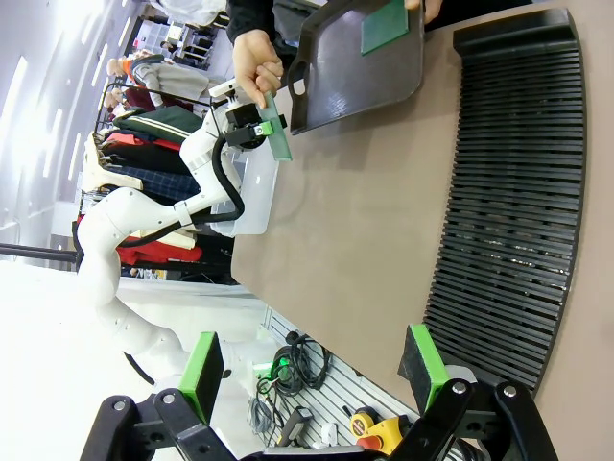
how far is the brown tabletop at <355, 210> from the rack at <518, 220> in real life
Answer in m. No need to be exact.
~0.32 metres
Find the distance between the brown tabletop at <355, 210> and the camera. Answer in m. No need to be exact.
~0.62 metres
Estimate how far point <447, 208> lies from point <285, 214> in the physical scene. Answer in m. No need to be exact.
~0.48 metres
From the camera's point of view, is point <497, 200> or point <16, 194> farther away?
Point <16, 194>
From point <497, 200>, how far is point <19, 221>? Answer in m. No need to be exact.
~4.74 metres
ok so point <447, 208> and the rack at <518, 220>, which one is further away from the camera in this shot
Point <447, 208>
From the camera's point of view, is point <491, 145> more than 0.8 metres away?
No
